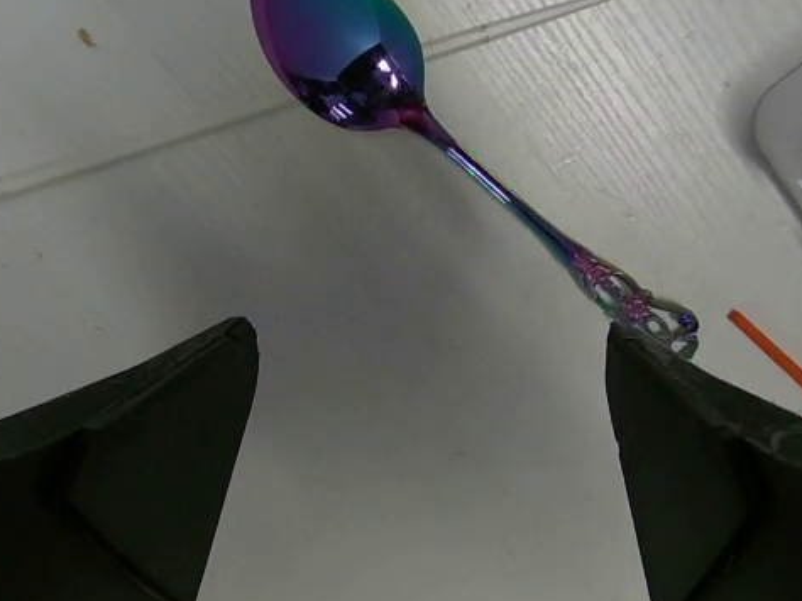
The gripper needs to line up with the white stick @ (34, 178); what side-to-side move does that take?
My estimate is 14.0 cm left.
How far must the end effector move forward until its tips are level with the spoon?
About 9.2 cm.
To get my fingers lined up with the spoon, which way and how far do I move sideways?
Something like 2.9 cm left.
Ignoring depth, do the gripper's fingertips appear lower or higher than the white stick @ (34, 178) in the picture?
The gripper's fingertips are lower in the picture.
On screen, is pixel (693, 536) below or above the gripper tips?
Pixel (693, 536) appears below the gripper tips in the photo.
